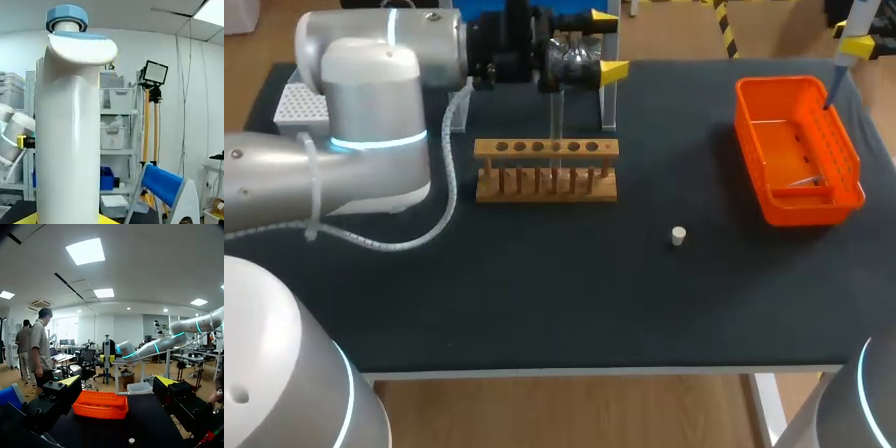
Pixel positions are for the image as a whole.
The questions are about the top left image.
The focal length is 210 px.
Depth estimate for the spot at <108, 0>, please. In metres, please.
The depth is 2.234 metres.
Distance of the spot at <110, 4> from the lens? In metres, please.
Around 2.330 metres.
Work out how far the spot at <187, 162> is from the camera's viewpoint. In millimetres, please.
It's about 2864 millimetres away.
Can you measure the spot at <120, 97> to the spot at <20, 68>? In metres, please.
About 1.460 metres apart.
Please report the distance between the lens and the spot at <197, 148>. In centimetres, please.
Roughly 291.4 centimetres.
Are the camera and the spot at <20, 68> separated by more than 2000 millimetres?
yes
